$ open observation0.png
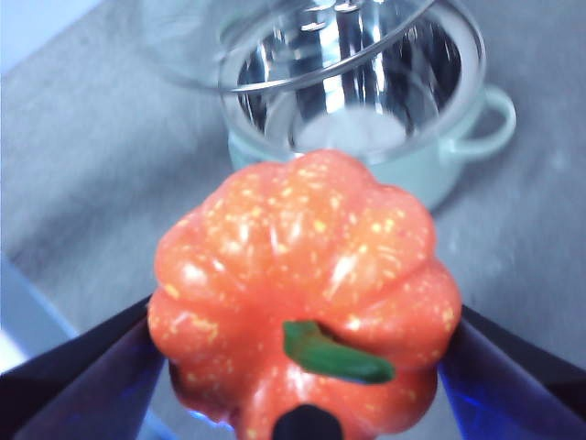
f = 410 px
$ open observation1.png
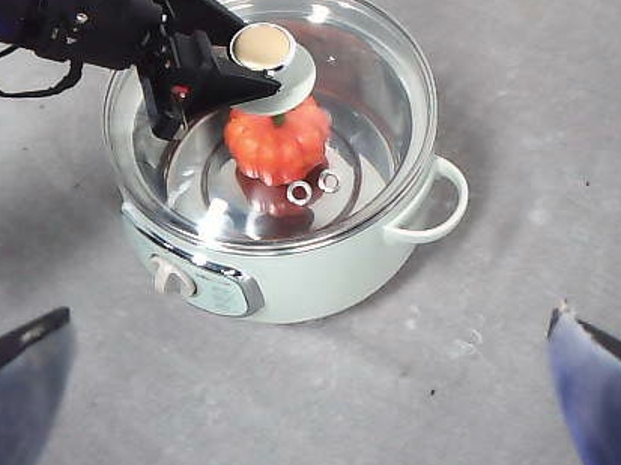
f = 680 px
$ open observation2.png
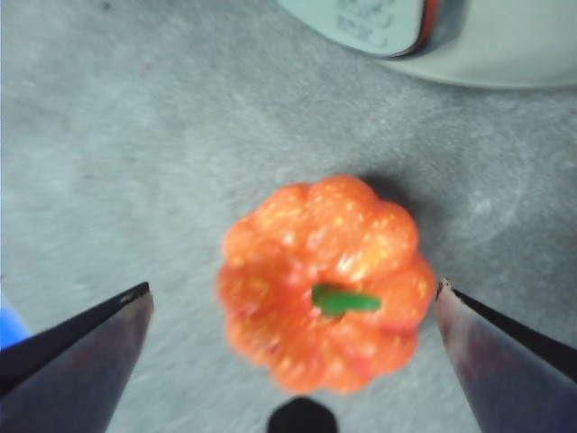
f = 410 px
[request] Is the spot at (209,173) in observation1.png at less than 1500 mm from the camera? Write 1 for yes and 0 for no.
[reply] 1
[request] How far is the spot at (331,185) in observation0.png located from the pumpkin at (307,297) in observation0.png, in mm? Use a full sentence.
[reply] The distance separating the spot at (331,185) in observation0.png and the pumpkin at (307,297) in observation0.png is roughly 24 mm.
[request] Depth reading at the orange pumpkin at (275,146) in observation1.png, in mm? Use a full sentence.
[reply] The camera sees the orange pumpkin at (275,146) in observation1.png at a depth of 506 mm.
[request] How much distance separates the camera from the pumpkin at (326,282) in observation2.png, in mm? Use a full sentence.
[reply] The camera is separated from the pumpkin at (326,282) in observation2.png by 141 mm.
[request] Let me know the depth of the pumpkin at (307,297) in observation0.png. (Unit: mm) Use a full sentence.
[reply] From the lens, the pumpkin at (307,297) in observation0.png is about 84 mm away.
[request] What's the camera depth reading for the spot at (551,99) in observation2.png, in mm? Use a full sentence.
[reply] From the lens, the spot at (551,99) in observation2.png is about 178 mm away.
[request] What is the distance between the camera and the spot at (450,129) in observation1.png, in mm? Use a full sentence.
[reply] By my estimate, the spot at (450,129) in observation1.png is 632 mm from the camera.
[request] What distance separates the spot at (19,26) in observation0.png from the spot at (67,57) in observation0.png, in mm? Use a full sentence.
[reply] The 3D distance between the spot at (19,26) in observation0.png and the spot at (67,57) in observation0.png comes to 102 mm.
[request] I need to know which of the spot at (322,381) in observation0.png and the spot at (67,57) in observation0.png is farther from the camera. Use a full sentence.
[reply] Ranking the spot at (322,381) in observation0.png and the spot at (67,57) in observation0.png by depth, the farther comes out as the spot at (67,57) in observation0.png.
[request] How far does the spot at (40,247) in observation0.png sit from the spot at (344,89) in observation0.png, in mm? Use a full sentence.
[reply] The Euclidean distance from the spot at (344,89) in observation0.png to the spot at (40,247) in observation0.png measures 404 mm.
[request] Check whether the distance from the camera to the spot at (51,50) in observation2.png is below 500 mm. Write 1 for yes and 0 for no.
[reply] 1
